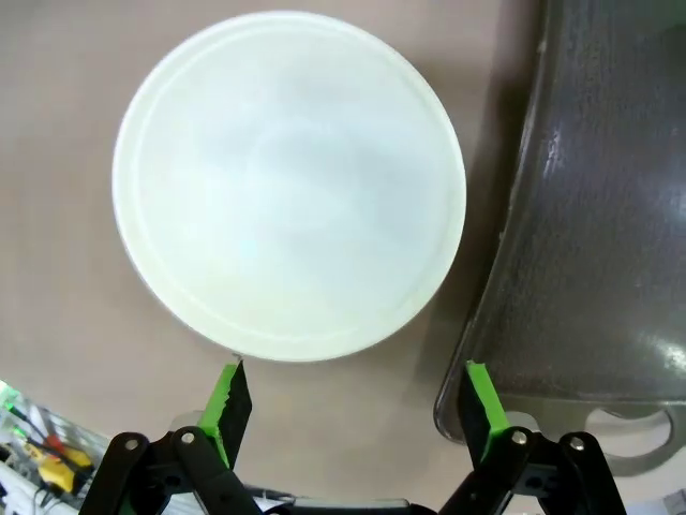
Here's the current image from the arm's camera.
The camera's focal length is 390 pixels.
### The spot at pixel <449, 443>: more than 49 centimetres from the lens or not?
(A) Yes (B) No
(B) No

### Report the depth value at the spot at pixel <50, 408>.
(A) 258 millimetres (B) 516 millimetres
(A) 258 millimetres

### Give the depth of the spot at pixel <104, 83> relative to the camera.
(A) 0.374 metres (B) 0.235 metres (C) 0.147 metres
(C) 0.147 metres

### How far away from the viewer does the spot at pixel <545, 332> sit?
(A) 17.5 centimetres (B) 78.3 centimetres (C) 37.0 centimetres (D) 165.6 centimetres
(A) 17.5 centimetres

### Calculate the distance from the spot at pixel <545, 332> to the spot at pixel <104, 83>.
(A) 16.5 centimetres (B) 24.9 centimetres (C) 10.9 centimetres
(B) 24.9 centimetres

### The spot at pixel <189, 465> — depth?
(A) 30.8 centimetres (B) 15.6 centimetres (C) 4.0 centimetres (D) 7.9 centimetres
(D) 7.9 centimetres

